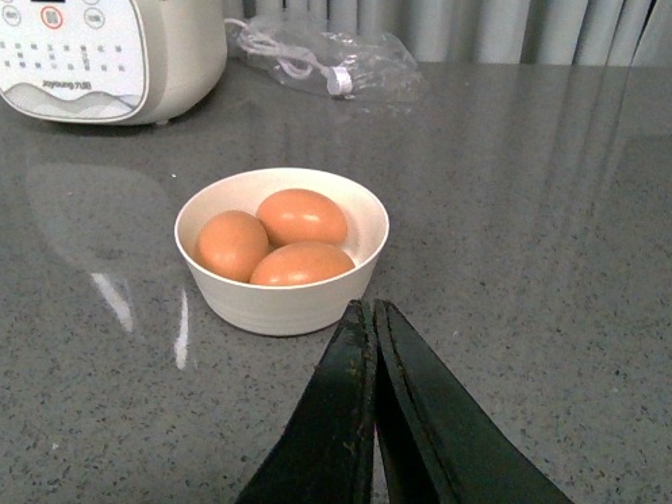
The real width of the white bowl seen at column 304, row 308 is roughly 10.9 centimeters.
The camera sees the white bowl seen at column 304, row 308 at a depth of 26.8 centimeters.
